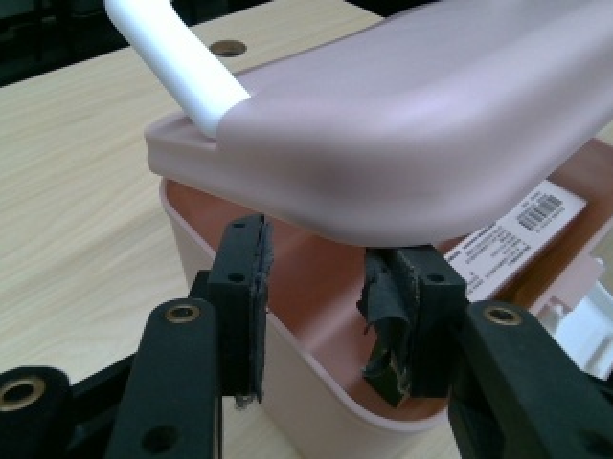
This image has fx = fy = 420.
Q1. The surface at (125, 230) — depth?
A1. approximately 33.0 centimeters

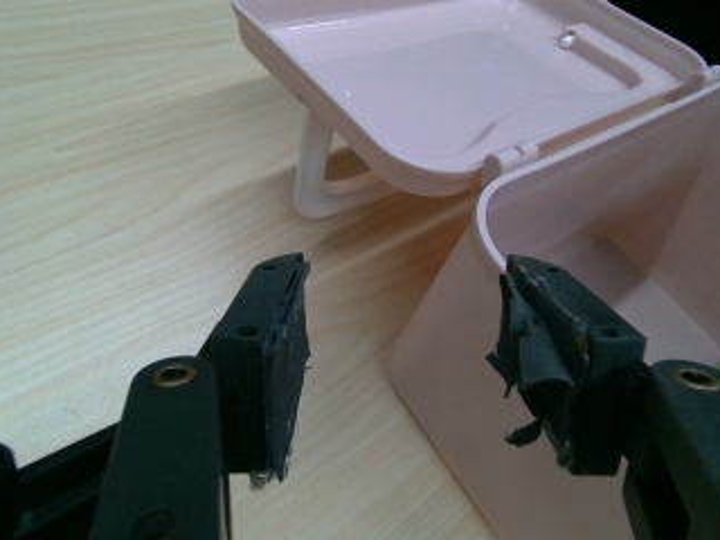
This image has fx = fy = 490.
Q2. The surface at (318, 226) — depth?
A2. approximately 29.6 centimeters

